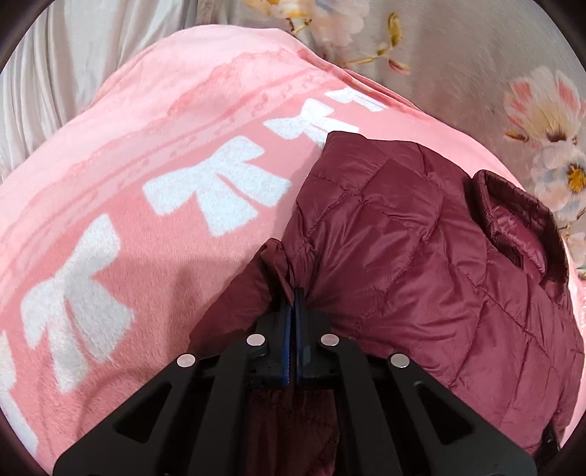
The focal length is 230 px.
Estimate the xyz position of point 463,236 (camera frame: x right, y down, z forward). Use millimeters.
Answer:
(132, -1, 139)

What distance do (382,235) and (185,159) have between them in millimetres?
174

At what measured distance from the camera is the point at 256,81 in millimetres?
259

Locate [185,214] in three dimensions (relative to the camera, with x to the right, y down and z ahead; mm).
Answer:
(-74, -16, 143)

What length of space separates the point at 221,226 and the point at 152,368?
0.098m

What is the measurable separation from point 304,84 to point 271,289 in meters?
0.323

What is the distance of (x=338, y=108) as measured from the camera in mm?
282

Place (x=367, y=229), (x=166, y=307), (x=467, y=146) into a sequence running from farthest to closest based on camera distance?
(x=467, y=146), (x=367, y=229), (x=166, y=307)

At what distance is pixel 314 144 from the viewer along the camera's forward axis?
23.1cm

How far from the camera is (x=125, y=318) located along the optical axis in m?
0.093

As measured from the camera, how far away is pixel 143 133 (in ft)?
0.667

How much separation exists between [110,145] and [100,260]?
0.171m

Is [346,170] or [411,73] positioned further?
[411,73]

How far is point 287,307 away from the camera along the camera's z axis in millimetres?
98

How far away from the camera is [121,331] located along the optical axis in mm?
88

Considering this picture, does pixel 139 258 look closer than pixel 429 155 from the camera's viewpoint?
Yes

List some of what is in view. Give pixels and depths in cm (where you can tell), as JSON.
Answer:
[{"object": "pink blanket", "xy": [128, 220], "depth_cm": 12.9}, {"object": "pale grey cloth", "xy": [55, 73]}]

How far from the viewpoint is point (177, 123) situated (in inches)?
8.70
